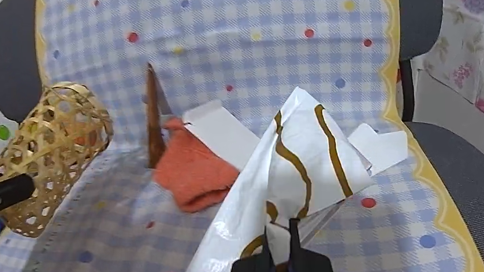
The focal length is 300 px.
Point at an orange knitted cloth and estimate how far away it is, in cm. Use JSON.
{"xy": [189, 170], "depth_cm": 29.9}
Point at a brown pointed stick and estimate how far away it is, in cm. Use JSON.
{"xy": [157, 147], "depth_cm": 37.1}
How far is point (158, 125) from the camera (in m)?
0.379
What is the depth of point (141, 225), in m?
0.269
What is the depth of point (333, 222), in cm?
26.1
